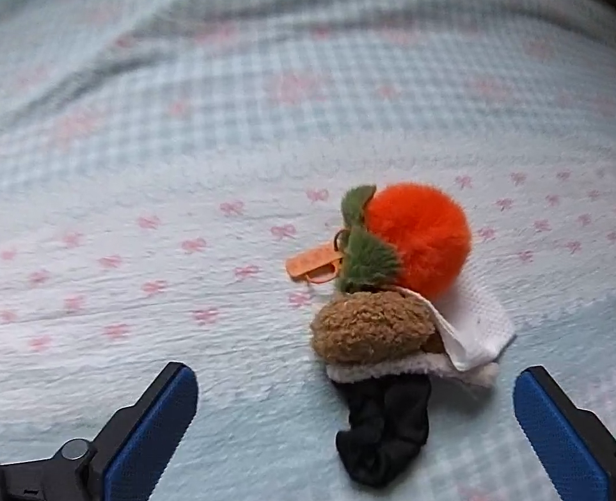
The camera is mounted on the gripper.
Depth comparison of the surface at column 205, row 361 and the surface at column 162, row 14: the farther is the surface at column 162, row 14.
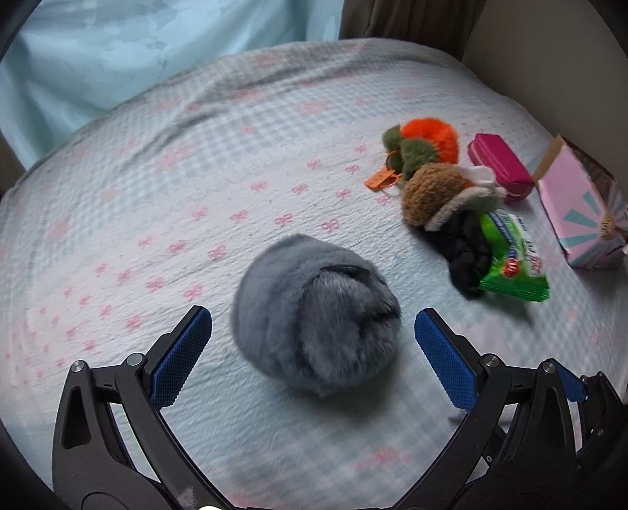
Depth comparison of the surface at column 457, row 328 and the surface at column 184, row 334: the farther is the surface at column 457, row 328.
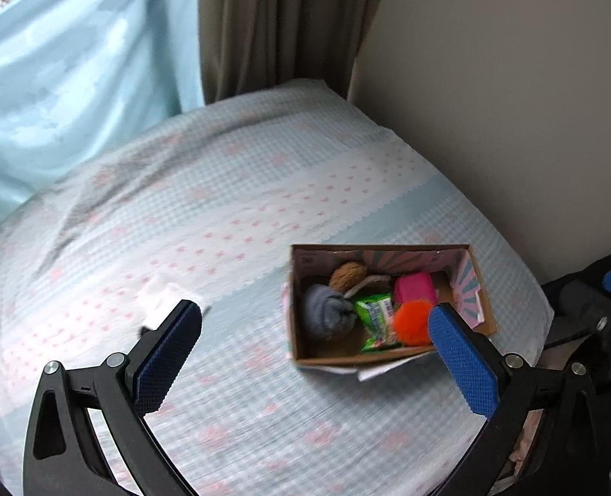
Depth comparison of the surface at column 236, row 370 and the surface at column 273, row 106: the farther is the surface at column 273, row 106.
